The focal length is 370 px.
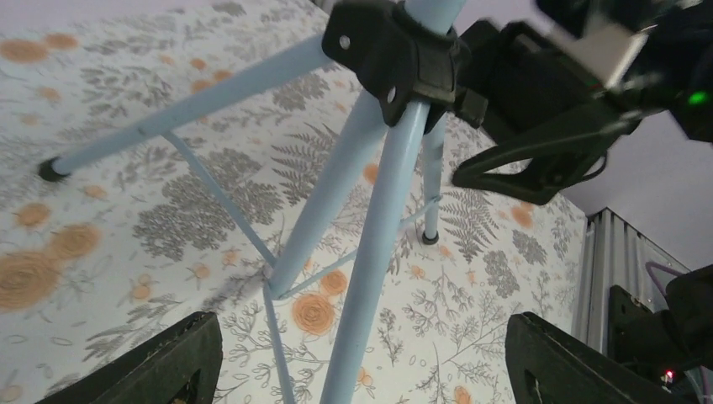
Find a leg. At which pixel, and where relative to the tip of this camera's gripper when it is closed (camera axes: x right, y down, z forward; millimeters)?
(380, 253), offset (7, -13, 51)

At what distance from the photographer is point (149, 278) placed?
0.961 feet

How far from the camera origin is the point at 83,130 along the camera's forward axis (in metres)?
0.349

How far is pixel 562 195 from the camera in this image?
72.5cm

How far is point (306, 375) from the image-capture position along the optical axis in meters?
0.298

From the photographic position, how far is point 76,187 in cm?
31.3

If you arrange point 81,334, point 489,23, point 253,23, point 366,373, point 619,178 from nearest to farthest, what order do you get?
1. point 489,23
2. point 81,334
3. point 366,373
4. point 253,23
5. point 619,178

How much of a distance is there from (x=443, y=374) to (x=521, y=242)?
25.9 centimetres

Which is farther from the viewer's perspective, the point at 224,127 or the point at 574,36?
the point at 224,127

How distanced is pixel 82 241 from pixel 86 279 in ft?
0.109

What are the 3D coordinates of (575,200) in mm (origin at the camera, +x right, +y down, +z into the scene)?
(436, 0, 724)

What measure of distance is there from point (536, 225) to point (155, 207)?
0.524 meters

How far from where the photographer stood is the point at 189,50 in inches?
19.12

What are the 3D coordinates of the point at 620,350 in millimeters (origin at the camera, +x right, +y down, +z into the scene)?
(333, 190, 457)

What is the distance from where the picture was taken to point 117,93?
392mm

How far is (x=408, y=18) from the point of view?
138 millimetres

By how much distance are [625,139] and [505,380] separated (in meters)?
0.500
